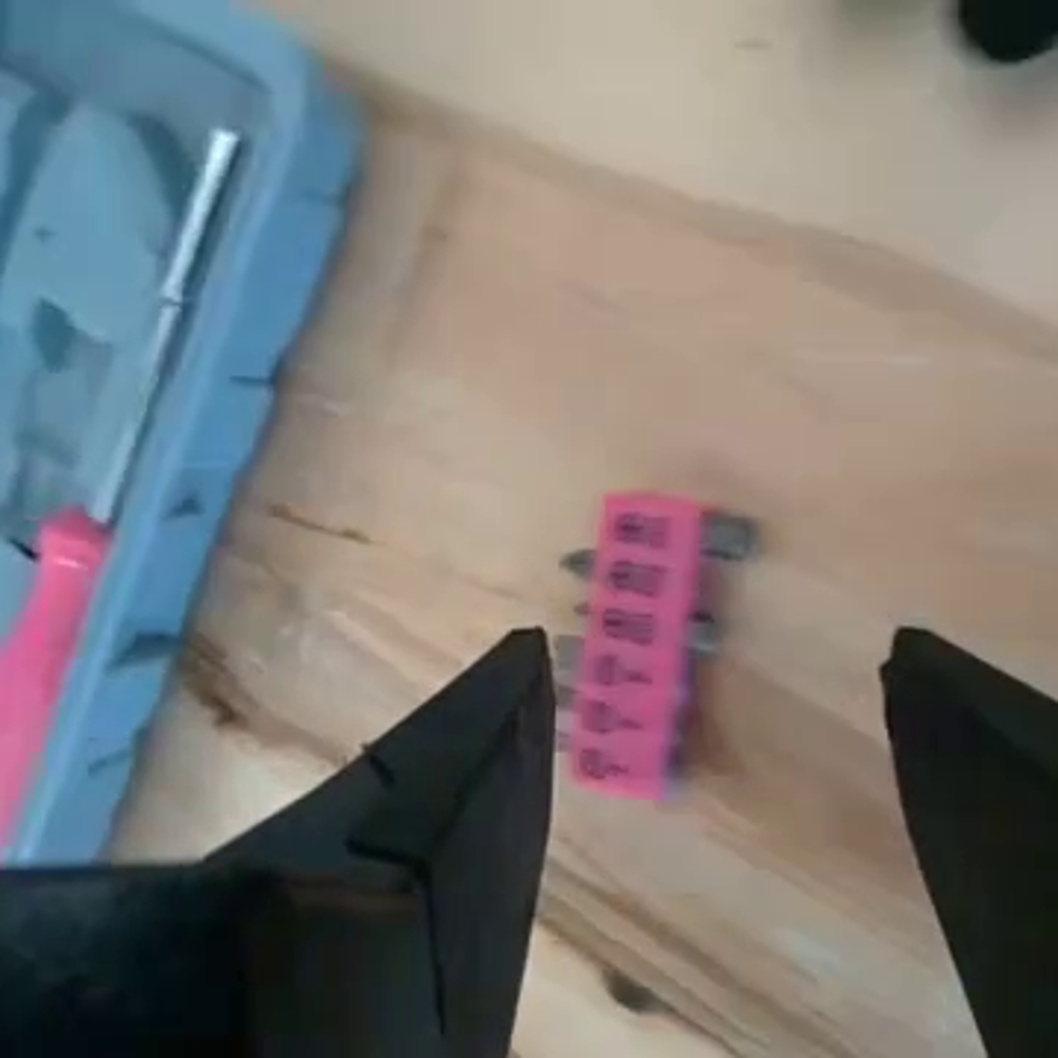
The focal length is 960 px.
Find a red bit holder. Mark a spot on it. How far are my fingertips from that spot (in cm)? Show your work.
Where the fingertips would meet: pixel (744, 694), depth ~ 10.9 cm
Red bit holder: pixel (630, 665), depth ~ 15.6 cm
Forward = object depth - fingertip depth = 15.6 - 10.9 = 4.7 cm
Right of the fingertips ~ -1.4 cm
Down from the fingertips ~ 0.3 cm
Straight-line distance = sqrt(forward**2 + right**2 + down**2) = sqrt(4.7**2 + (-1.4)**2 + 0.3**2) = 4.9 cm
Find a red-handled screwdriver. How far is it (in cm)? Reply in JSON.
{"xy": [16, 706], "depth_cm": 19.5}
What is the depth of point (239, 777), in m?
0.20
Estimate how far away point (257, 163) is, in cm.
16.6
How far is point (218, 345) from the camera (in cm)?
17.2
